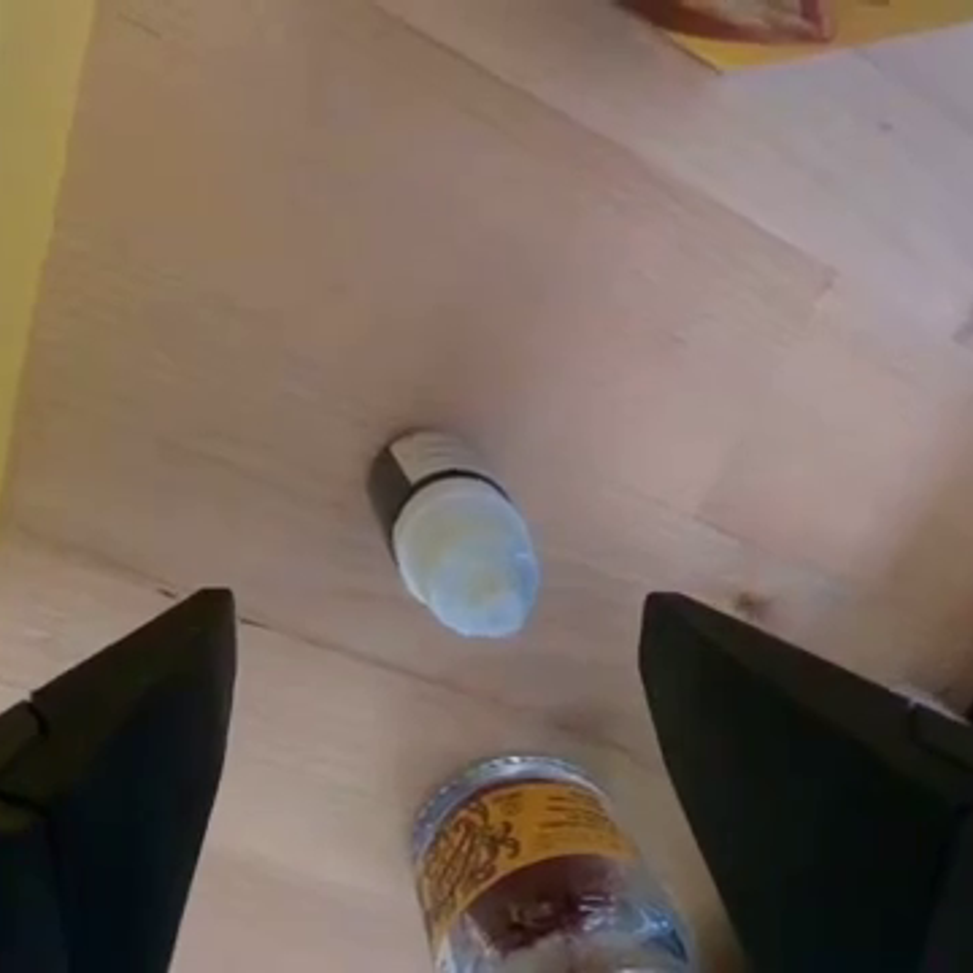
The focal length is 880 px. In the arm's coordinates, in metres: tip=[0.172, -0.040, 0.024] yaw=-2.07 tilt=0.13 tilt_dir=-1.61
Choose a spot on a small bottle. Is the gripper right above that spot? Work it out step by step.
Small bottle: pixel (452, 517)
Spot straight below the gripper: (451, 631)
Offset right in the picture ≈ 0.000 m
Offset up in the picture ≈ 0.013 m
Picture right, in the arm's axes = (cos(yaw), sin(yaw)) = (cos(-2.07), sin(-2.07)) = (-0.479, -0.878)
Picture up, in the arm's axes = (-sin(yaw), cos(yaw)) = (0.878, -0.479)
Move = offset right * picture right + offset up * picture up = 0.000 * (-0.479, -0.878) + 0.013 * (0.878, -0.479) = (0.011, -0.006) m
New position = tip + move = (0.172, -0.040) + (0.011, -0.006) = (0.183, -0.046) m
Distance to move = sqrt(0.011^2 + (-0.006)^2) = 0.013 m
Lined up (within 0.02 m)? 0.013 < 0.02, so yes
